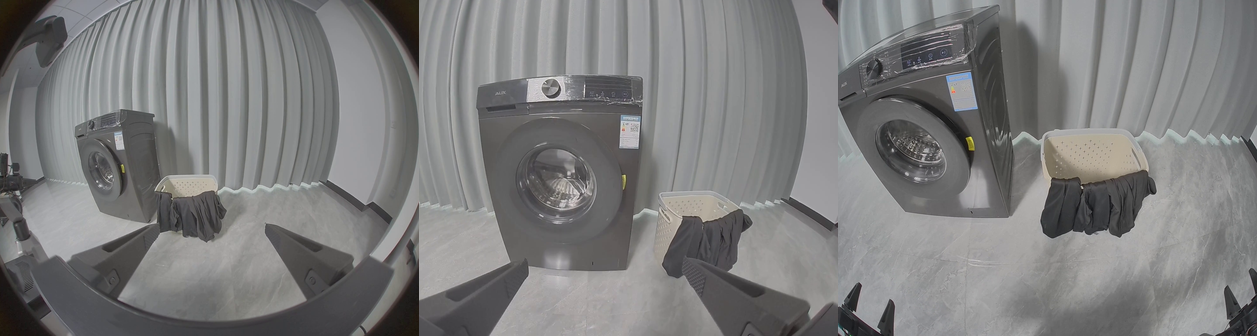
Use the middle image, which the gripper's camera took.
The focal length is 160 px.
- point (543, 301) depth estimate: 19.7 inches
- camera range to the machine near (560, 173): 24.1 inches
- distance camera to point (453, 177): 34.6 inches
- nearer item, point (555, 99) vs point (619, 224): point (555, 99)
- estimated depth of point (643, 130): 42.8 inches
